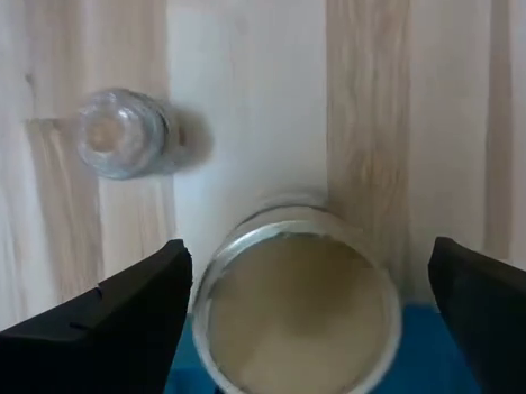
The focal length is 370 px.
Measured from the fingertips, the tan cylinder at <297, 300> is 1.3 cm away.
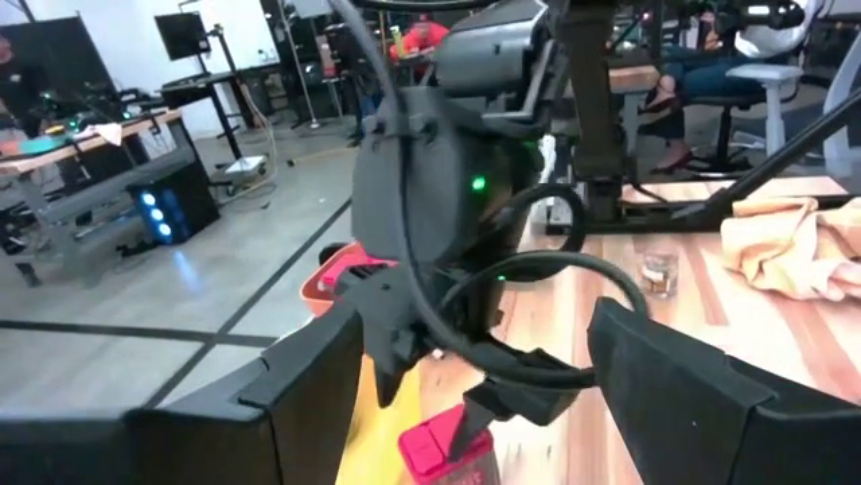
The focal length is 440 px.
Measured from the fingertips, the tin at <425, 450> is 24.7 cm away.
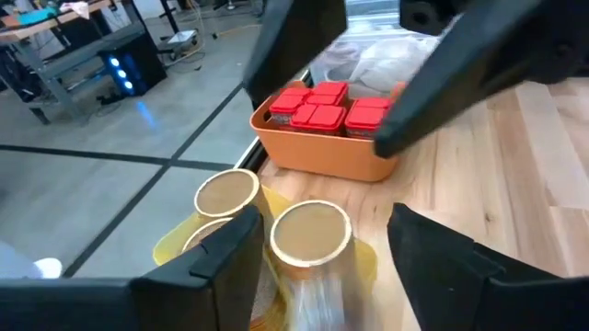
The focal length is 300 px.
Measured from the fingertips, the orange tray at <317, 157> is 27.8 cm away.
